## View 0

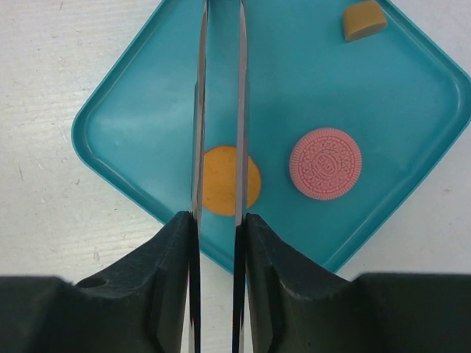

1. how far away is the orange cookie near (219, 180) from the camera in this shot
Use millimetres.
It's 205mm away.
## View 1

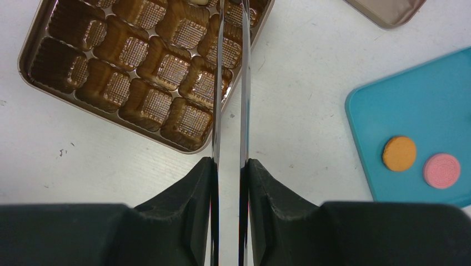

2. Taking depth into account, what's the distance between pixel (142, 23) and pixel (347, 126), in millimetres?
It comes to 263mm.
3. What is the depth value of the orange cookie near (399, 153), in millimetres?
287mm or so.
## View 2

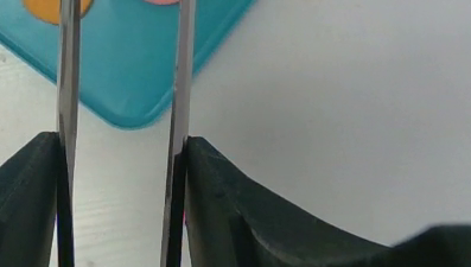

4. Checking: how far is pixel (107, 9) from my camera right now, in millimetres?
Looks like 284mm.
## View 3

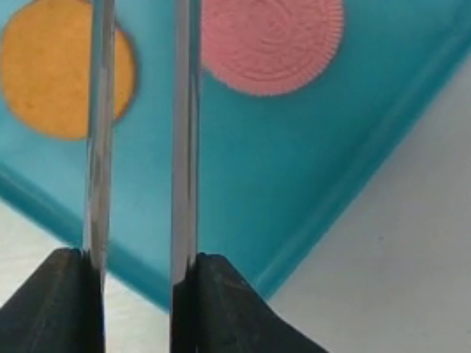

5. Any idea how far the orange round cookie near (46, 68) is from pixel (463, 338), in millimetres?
About 158mm apart.
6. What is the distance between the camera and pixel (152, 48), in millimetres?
About 232mm from the camera.
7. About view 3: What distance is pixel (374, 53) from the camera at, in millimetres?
About 238mm from the camera.
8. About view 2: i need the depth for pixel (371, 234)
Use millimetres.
It's 337mm away.
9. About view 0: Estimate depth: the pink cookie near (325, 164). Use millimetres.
Close to 211mm.
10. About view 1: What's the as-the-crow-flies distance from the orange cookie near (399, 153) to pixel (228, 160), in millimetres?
Close to 207mm.
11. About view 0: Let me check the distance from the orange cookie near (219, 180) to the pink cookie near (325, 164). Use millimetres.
I'd say 67mm.
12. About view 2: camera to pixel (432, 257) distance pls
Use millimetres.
It's about 38mm away.
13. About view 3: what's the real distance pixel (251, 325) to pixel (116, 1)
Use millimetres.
Straight line: 150mm.
